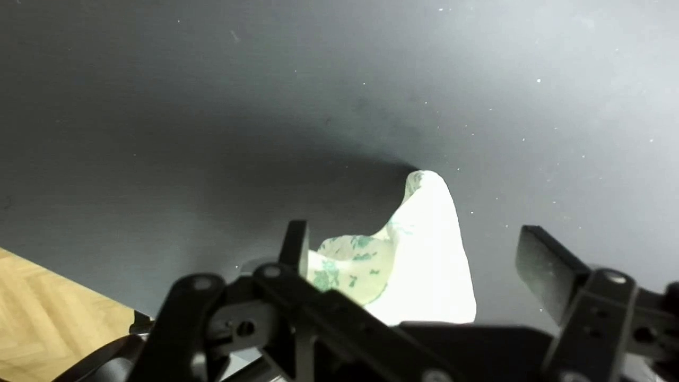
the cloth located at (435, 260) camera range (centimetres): 23.9
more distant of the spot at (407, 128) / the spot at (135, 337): spot at (407, 128)
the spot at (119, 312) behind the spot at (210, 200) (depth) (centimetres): 107.8
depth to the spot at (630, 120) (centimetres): 40.6
